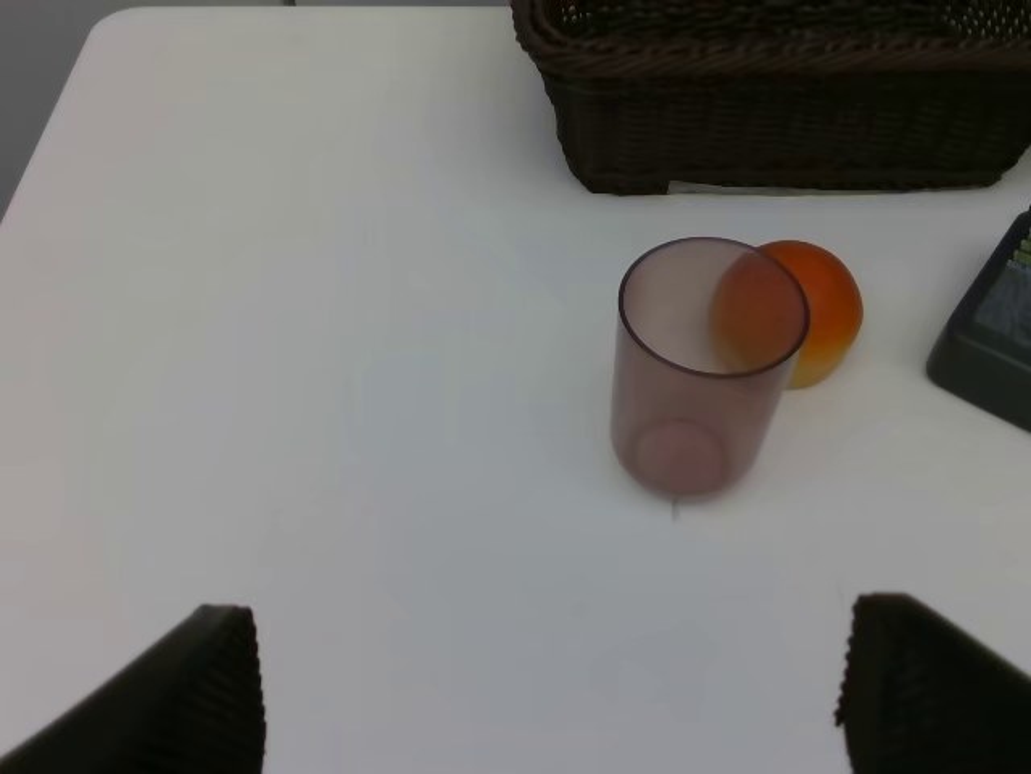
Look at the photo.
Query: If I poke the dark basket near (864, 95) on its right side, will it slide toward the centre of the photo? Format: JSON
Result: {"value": "yes"}
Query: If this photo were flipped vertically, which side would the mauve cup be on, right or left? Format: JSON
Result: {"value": "right"}
